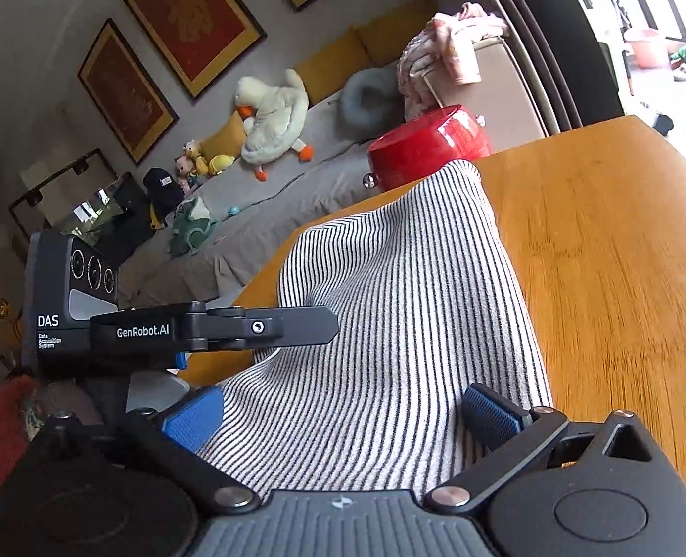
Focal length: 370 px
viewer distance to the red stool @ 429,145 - 0.63 m.
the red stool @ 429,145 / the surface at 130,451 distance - 0.66 m.
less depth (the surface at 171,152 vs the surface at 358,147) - The surface at 358,147.
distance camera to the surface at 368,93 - 1.38 m.
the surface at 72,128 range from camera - 2.47 m.
